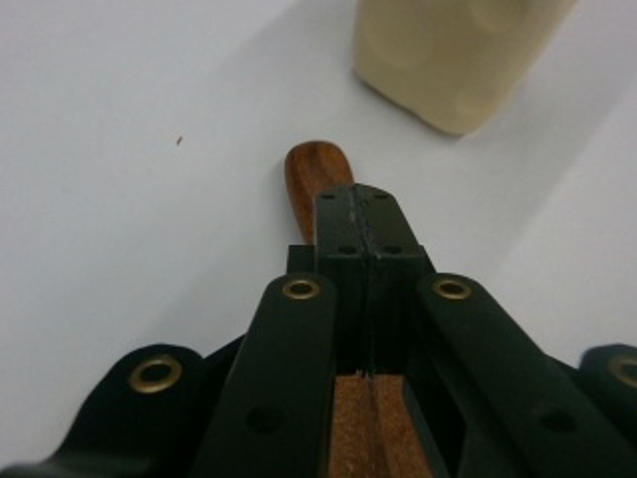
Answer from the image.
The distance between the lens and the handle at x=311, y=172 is 190 mm.
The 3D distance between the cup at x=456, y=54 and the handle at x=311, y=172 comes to 77 mm.
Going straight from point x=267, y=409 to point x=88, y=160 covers 201 mm.
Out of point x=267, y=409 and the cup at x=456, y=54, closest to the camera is point x=267, y=409.
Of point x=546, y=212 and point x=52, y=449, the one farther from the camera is point x=546, y=212.
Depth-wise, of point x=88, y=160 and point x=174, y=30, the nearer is point x=88, y=160.
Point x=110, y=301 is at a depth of 186 mm.
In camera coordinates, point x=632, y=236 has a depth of 210 mm.
